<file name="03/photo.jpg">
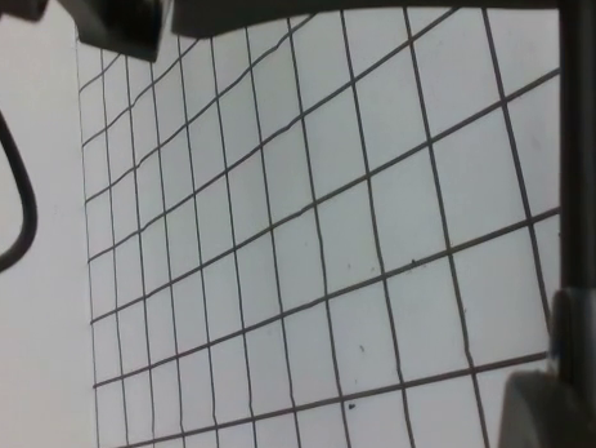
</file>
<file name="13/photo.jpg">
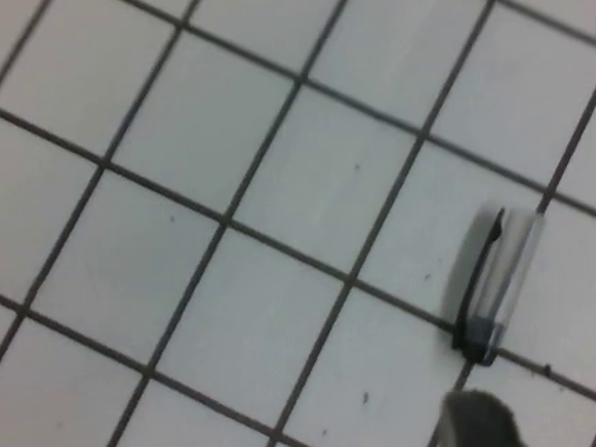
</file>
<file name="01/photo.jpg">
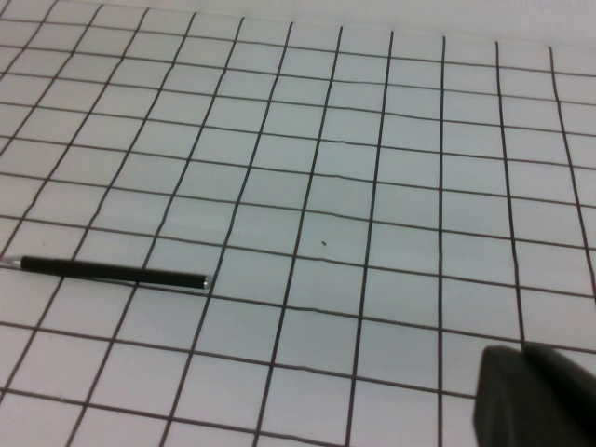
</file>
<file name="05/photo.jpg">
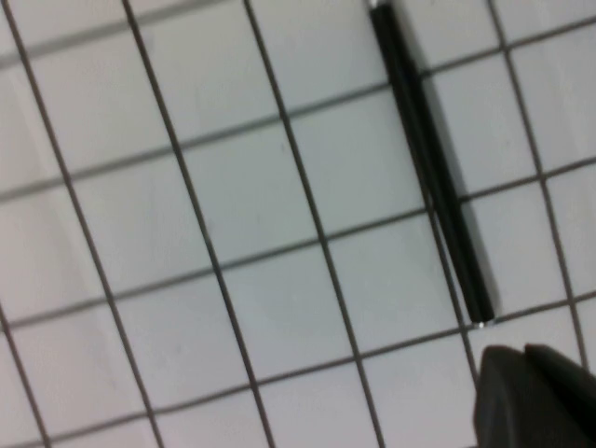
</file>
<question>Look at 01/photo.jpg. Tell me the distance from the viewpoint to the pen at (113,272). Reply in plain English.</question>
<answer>Estimated at 16.0 inches.</answer>
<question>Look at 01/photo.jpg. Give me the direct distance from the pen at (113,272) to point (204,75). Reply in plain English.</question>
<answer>About 9.9 inches apart.</answer>
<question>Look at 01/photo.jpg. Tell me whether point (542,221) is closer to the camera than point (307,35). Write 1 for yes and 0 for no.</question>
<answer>1</answer>
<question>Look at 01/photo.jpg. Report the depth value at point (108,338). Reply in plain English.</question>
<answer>Depth: 14.8 inches.</answer>
